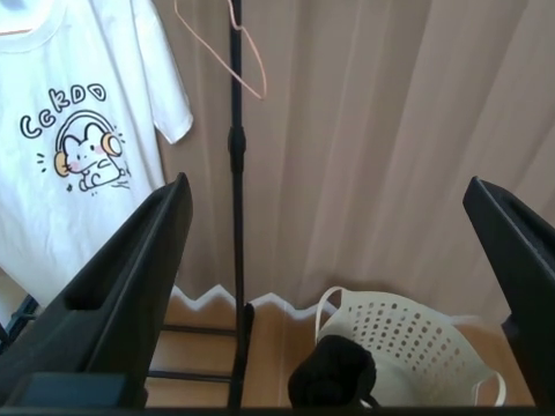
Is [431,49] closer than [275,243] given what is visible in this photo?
Yes

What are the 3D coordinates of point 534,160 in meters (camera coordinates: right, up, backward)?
(0.643, 0.120, -0.889)

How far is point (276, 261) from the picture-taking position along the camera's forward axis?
129.4cm

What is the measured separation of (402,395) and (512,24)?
3.434 feet

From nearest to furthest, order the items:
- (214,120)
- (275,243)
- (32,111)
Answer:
(32,111)
(214,120)
(275,243)

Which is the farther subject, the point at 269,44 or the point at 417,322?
the point at 417,322

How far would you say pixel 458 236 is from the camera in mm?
1095

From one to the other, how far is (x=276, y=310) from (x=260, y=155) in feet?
2.149

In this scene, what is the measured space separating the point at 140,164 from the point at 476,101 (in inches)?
29.43

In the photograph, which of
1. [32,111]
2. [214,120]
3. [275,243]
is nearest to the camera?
[32,111]

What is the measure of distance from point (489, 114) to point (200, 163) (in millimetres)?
728

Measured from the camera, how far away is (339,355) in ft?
2.923

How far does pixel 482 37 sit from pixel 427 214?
0.487 metres

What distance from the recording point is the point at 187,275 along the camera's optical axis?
127.9 cm

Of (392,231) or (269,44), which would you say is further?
(392,231)

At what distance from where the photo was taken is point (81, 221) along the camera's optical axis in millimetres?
845

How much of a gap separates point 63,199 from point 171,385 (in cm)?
67.9

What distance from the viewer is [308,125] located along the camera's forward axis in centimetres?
91.1

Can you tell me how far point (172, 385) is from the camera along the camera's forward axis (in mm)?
1156

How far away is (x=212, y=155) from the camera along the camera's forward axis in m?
1.009

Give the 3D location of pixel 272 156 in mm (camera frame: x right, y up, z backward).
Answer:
(-12, 137, -999)

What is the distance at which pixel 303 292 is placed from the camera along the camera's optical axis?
4.282 feet

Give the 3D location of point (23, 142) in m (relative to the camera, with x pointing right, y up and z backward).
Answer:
(-0.445, 0.115, -0.685)
